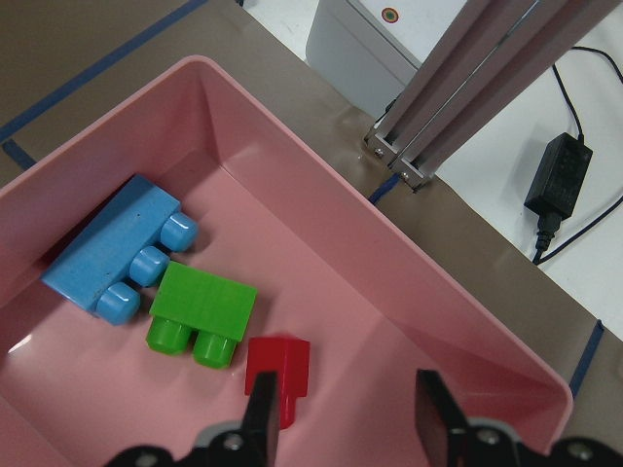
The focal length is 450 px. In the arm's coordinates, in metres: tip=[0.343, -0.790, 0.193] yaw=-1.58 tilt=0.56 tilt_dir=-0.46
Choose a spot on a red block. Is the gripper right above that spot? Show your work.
Red block: pixel (282, 354)
Spot straight below the gripper: (266, 408)
Error right in the picture ≈ 0.005 m
Error up in the picture ≈ 0.033 m
Picture right, in the arm's axes = (cos(yaw), sin(yaw)) = (cos(-1.58), sin(-1.58)) = (-0.009, -1.000)
Picture up, in the arm's axes = (-sin(yaw), cos(yaw)) = (1.000, -0.009)
Move = error right × picture right + error up × picture up = 0.005 × (-0.009, -1.000) + 0.033 × (1.000, -0.009) = (0.033, -0.005) m
Target = tip + move = (0.343, -0.790) + (0.033, -0.005) = (0.376, -0.795) m
Length of the move = √(0.033² + (-0.005)²) = 0.033 m
Lined up (within 0.02 m)? 0.033 ≥ 0.02, so no
